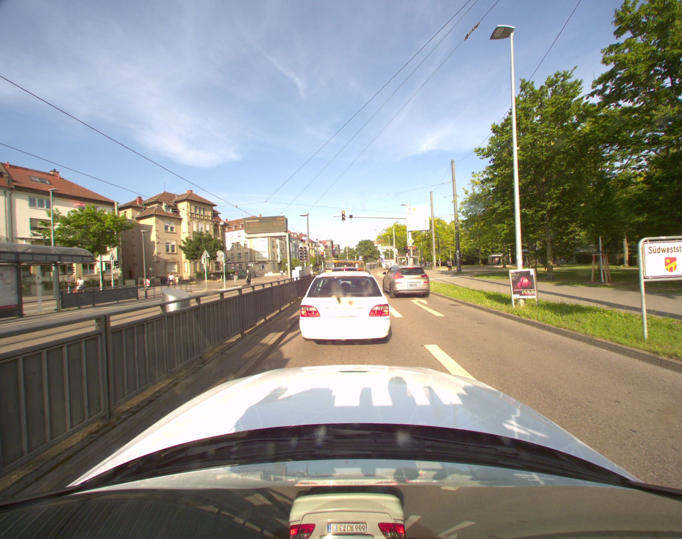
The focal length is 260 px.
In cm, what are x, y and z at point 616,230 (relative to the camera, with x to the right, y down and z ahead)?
(1431, -194, 1351)

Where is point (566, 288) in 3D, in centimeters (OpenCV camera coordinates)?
(954, 86, 1101)

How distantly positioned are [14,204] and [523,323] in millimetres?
51897

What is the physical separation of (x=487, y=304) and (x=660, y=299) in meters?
4.39

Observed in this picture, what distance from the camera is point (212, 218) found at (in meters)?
53.4

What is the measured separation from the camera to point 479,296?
34.2 feet

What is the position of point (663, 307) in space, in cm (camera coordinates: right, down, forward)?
(807, 98, 648)

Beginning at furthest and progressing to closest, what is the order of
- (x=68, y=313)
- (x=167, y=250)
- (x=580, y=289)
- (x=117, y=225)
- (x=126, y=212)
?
(x=167, y=250)
(x=126, y=212)
(x=117, y=225)
(x=68, y=313)
(x=580, y=289)

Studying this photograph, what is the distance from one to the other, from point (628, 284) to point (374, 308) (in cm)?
1373

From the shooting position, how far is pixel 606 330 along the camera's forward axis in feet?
16.3

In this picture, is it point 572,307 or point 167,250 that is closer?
point 572,307

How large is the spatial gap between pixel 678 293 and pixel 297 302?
1255 centimetres

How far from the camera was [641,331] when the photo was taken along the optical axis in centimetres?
469

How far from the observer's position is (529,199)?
49.4ft

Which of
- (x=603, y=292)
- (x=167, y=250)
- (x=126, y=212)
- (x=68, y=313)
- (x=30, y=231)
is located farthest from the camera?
(x=167, y=250)

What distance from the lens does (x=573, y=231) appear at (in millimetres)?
15599

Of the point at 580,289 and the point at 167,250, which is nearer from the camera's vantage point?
the point at 580,289

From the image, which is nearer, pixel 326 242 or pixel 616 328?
pixel 616 328

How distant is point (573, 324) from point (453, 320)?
2.53m

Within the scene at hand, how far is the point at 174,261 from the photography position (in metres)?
47.9

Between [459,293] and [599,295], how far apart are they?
461cm

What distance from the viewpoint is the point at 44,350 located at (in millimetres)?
5914

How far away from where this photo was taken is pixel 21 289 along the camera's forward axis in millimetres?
10868
